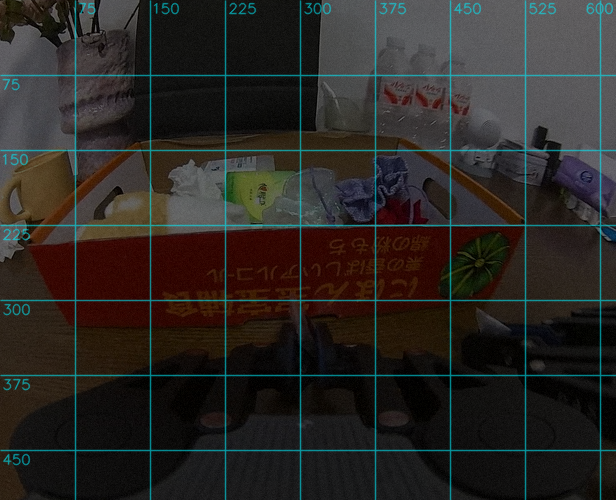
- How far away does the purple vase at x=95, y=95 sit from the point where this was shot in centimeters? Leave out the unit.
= 30.3
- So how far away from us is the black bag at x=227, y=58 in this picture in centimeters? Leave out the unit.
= 32.7
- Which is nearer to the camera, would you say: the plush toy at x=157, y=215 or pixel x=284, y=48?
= plush toy at x=157, y=215
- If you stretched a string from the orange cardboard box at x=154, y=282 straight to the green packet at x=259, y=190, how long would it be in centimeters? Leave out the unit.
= 14.4
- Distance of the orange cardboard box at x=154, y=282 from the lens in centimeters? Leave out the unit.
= 14.7
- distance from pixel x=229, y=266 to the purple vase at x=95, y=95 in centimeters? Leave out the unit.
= 37.3
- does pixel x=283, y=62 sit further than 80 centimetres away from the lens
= no
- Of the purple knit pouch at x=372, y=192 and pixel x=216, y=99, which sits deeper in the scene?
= pixel x=216, y=99
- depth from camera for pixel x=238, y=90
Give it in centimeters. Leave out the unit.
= 35.2
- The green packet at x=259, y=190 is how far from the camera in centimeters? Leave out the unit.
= 26.6
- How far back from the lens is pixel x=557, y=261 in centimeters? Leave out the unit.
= 26.9
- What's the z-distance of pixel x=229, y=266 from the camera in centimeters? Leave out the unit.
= 14.9
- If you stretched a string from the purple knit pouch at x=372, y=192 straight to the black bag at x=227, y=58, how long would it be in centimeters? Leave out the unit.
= 27.9
